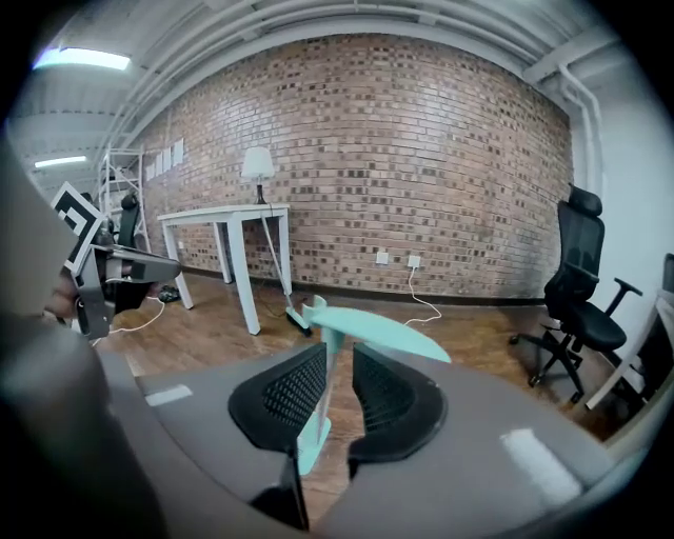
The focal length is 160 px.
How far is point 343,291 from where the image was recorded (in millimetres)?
1313

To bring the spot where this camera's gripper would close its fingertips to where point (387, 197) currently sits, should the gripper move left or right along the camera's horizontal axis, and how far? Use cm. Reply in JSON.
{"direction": "right", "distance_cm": 33.6}

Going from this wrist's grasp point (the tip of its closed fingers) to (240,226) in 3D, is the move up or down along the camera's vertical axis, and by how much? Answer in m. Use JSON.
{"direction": "up", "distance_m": 0.241}

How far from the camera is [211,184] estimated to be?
3.794 ft

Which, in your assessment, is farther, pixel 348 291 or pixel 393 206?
pixel 348 291

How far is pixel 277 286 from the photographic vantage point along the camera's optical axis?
1402 mm

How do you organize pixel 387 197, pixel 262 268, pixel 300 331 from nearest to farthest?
1. pixel 300 331
2. pixel 387 197
3. pixel 262 268

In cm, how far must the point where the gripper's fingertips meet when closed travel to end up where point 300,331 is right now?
92.9

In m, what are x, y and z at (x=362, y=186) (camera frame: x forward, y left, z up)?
(1.030, -0.160, 0.553)

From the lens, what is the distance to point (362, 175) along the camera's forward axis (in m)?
1.002

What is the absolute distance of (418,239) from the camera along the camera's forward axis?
43.14 inches

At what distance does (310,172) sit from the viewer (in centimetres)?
103.9

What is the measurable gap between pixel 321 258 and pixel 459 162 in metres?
1.282

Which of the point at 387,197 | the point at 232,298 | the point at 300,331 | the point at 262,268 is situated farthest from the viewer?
the point at 262,268

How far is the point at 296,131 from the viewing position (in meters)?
0.936

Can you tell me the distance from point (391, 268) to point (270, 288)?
3.526 ft

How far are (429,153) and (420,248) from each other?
0.699 meters

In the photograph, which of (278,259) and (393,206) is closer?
(393,206)

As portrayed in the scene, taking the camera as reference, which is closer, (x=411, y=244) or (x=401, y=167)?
(x=401, y=167)

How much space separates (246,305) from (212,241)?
1.084 m

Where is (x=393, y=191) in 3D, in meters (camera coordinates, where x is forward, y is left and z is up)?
(1.010, -0.372, 0.522)

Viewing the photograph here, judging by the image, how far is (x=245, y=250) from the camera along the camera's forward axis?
4.340 ft

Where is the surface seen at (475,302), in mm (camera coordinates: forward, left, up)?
(1175, -1247, -338)

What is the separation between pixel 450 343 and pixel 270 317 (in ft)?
3.963

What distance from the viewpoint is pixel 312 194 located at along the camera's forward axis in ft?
3.591

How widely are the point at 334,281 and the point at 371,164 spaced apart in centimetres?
93.1

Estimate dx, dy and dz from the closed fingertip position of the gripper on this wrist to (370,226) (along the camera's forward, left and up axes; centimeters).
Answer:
(101.3, -22.7, 33.8)
